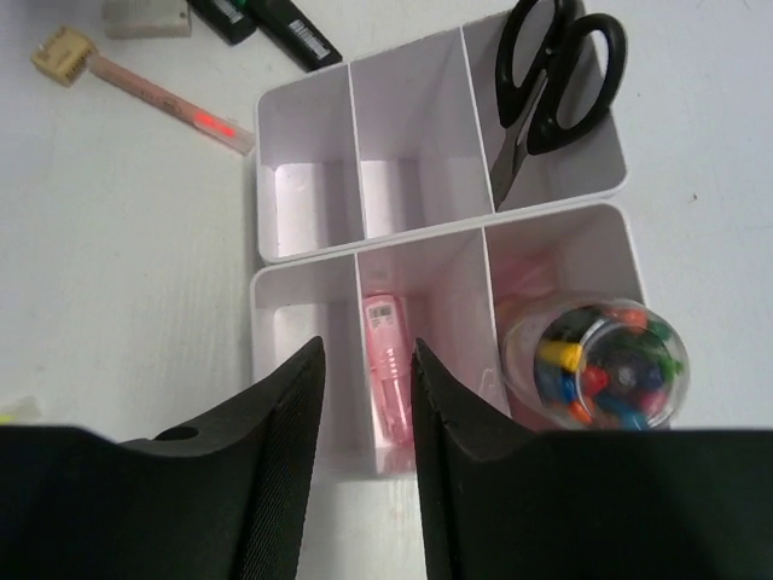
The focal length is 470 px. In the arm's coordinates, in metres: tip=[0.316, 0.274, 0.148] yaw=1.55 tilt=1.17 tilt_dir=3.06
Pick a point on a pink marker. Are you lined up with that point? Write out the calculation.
Pink marker: at (384, 320)
Going straight down, the gripper lands at: (353, 368)
Gap right in the image: about 0.023 m
Gap up in the image: about 0.036 m
Image right, in the arm's axes = (cos(yaw), sin(yaw)) = (cos(1.55), sin(1.55)) = (0.021, 1.000)
Image up, in the arm's axes = (-sin(yaw), cos(yaw)) = (-1.000, 0.021)
Move = gap right * image right + gap up * image up = 0.023 * (0.021, 1.000) + 0.036 * (-1.000, 0.021) = (-0.036, 0.024) m
New position = tip + move = (0.316, 0.274) + (-0.036, 0.024) = (0.280, 0.298) m
Distance to move = sqrt((-0.036)^2 + 0.024^2) = 0.043 m
Lined up (within 0.02 m)? 0.043 >= 0.02, so no
